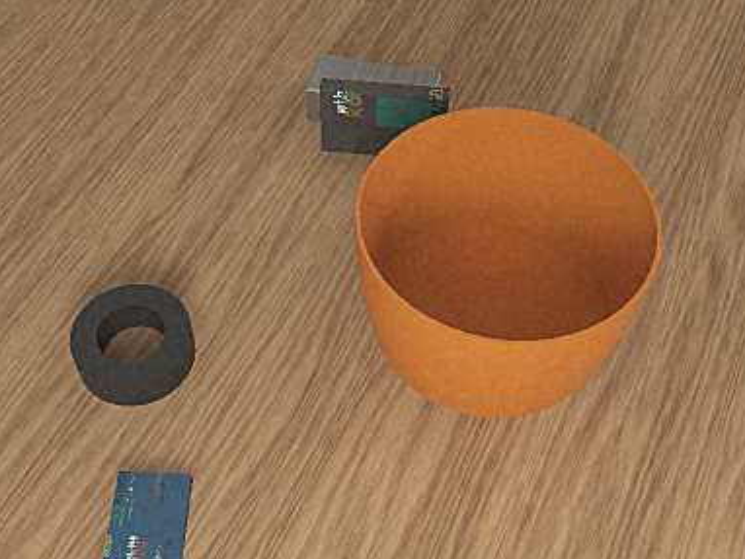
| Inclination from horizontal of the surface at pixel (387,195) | 85 degrees |
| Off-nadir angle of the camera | 35 degrees |
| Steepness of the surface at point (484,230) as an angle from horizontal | 2 degrees |
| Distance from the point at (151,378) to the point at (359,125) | 0.183 metres |
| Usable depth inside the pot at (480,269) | 0.074 metres |
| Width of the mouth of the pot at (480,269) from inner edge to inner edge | 0.130 metres |
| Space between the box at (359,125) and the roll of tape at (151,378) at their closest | 0.131 metres |
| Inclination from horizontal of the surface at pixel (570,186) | 84 degrees |
